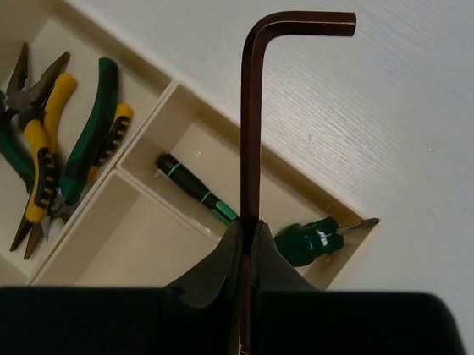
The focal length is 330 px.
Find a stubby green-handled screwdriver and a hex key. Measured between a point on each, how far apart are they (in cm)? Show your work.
Stubby green-handled screwdriver: pixel (301, 243), depth ≈ 24.4 cm
Hex key: pixel (283, 23), depth ≈ 11.6 cm
Offset across the image ≈ 9.9 cm
Depth offset = 24.4 - 11.6 = 12.8 cm
Distance = √(offset across the image² + depth offset²) = √(9.9² + 12.8²) = 16.2 cm
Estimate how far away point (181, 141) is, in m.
0.291
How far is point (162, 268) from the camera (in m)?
0.293
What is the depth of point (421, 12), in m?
0.284
